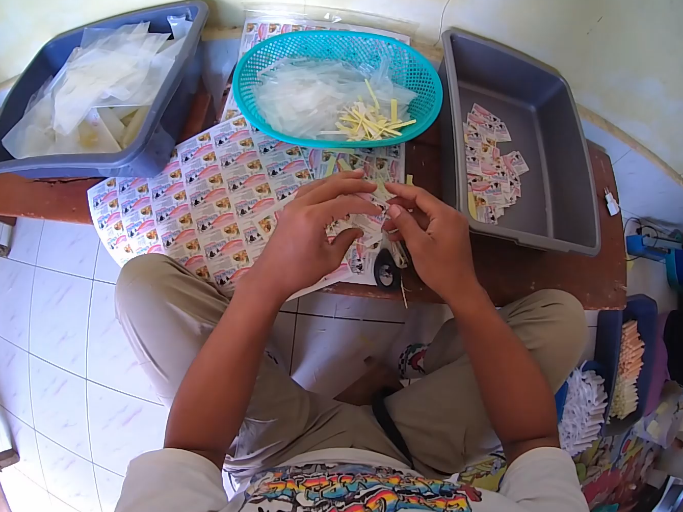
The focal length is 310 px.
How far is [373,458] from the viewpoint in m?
0.371

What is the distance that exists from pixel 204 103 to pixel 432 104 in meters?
0.410

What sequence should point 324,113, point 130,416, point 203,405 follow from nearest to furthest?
point 203,405
point 324,113
point 130,416

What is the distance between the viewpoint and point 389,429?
17.50 inches

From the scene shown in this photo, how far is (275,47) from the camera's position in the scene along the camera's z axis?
439 millimetres

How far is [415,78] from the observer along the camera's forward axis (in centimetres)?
46.7

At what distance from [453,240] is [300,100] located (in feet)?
0.990

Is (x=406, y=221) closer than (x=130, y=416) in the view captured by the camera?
Yes

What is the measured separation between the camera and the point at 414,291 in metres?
0.495

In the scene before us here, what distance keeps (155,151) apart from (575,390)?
1.245 m

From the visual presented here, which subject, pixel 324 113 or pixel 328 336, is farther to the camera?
pixel 328 336

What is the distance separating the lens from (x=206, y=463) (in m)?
0.252

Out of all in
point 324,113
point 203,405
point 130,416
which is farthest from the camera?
point 130,416

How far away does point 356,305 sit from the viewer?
75.5 cm

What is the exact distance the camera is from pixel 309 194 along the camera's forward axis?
1.068 feet

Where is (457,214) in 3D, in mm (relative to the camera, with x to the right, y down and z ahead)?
(129, -46, 330)

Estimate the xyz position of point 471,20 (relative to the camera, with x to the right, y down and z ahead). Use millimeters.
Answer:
(263, -451, 438)

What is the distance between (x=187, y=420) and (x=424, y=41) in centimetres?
74.1

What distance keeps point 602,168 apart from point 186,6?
1014mm

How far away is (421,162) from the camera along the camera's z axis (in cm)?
52.5

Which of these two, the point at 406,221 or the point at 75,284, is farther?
the point at 75,284

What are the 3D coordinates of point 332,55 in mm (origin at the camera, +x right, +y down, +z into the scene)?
(-10, -356, 473)

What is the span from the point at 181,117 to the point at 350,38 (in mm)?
345
